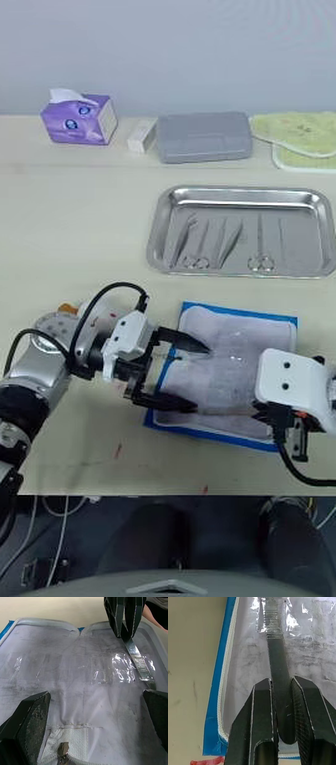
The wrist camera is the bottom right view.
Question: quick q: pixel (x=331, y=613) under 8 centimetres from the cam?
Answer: no

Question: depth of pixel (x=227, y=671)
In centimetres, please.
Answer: 12.2 centimetres

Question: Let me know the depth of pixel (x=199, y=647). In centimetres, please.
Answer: 13.3 centimetres

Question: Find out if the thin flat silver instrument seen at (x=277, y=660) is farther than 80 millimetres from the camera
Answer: yes

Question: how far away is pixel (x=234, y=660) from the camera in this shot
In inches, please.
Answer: 4.9 inches

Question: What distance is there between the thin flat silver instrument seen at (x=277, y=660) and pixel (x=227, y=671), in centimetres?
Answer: 3.4 centimetres

